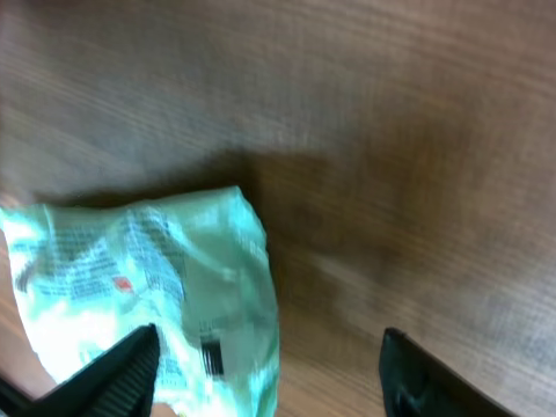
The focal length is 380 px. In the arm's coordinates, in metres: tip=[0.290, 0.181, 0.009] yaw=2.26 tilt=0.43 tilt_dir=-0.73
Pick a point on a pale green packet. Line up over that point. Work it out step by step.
Pale green packet: at (158, 262)
Spot straight below the gripper: (276, 330)
Error right in the picture ~ -0.031 m
Error up in the picture ~ 0.016 m
Picture right, in the arm's axes = (cos(yaw), sin(yaw)) = (cos(2.26), sin(2.26)) = (-0.636, 0.772)
Picture up, in the arm's axes = (-sin(yaw), cos(yaw)) = (-0.772, -0.636)
Move = error right * picture right + error up * picture up = -0.031 * (-0.636, 0.772) + 0.016 * (-0.772, -0.636) = (0.007, -0.034) m
Target = tip + move = (0.290, 0.181) + (0.007, -0.034) = (0.297, 0.147) m
Distance to move = sqrt(0.007**2 + (-0.034)**2) = 0.035 m
Lined up before moving (within 0.02 m)? 0.035 >= 0.02, so no
